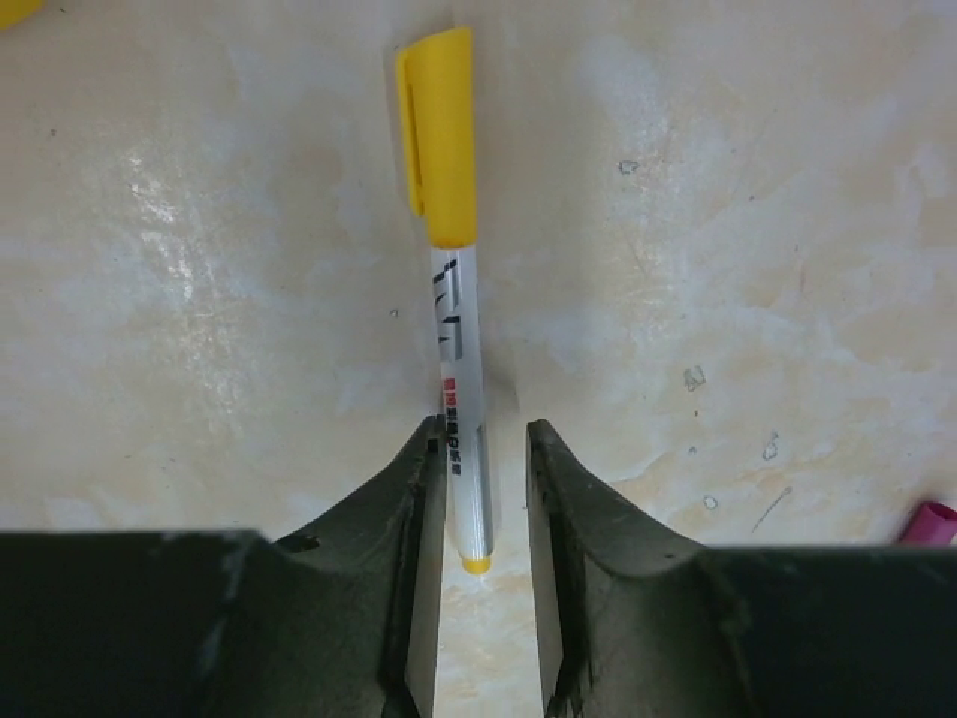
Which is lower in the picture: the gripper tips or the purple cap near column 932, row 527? the purple cap near column 932, row 527
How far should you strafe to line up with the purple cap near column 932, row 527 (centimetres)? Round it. 14 cm to the right
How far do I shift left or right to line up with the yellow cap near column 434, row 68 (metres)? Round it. 0.01 m to the left
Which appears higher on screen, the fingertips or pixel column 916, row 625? the fingertips
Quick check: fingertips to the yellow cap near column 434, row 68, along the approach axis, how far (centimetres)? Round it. roughly 3 cm
